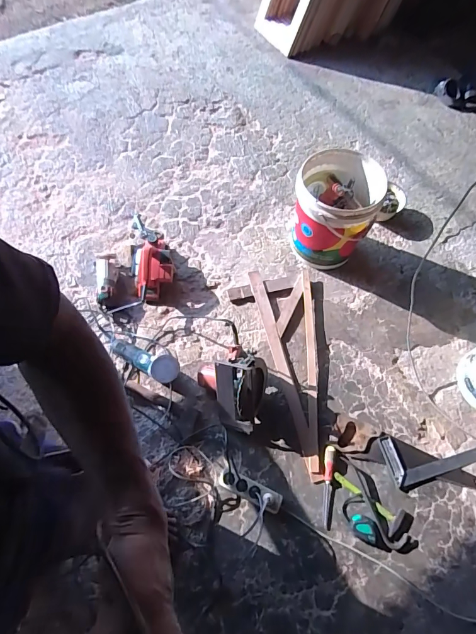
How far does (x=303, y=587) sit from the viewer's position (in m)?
1.080

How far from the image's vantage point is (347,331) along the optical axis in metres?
1.449

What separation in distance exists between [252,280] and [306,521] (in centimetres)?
85.4

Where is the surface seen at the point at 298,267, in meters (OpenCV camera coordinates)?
(0.250, -0.206, 1.561)

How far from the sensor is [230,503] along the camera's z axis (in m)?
1.166

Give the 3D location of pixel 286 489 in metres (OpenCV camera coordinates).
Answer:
(0.157, 0.555, 1.205)

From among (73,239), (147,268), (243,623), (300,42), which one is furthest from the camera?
(300,42)

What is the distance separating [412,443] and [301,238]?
32.45 inches

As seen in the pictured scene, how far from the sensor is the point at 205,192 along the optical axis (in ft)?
5.676

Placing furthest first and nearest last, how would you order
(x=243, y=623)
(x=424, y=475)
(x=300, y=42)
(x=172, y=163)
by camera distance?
(x=300, y=42) → (x=172, y=163) → (x=424, y=475) → (x=243, y=623)

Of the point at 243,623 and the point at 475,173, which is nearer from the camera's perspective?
the point at 243,623

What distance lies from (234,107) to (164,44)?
618 mm

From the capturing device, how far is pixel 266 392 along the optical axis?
52.29 inches

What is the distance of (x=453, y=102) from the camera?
2.042 metres

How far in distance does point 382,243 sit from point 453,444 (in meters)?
0.859

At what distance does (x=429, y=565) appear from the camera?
111.1 cm

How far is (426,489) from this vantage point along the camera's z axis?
1.204m

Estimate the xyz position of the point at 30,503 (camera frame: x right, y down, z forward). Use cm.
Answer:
(-21.9, 19.7, 39.6)

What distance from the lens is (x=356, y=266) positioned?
156.5 centimetres

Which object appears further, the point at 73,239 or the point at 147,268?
the point at 73,239

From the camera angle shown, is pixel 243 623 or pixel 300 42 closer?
pixel 243 623

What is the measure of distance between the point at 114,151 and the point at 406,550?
1.967 meters

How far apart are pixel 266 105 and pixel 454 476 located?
1.883 meters
